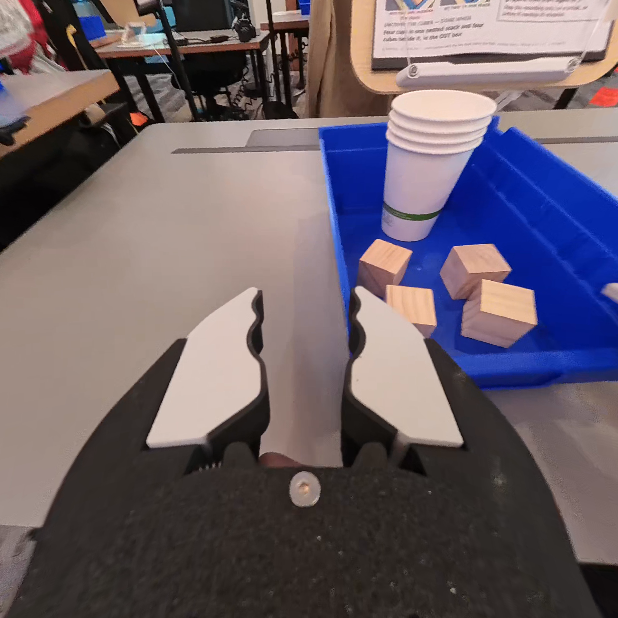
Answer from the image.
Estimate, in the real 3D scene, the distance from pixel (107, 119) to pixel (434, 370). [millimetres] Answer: About 1277 millimetres
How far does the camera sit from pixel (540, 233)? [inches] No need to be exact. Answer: About 10 inches
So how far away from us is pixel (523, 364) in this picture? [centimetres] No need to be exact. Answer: About 17 centimetres
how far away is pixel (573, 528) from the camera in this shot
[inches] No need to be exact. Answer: About 6 inches
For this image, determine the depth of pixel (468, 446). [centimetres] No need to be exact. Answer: About 6 centimetres
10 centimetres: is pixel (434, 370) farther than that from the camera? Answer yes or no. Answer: No
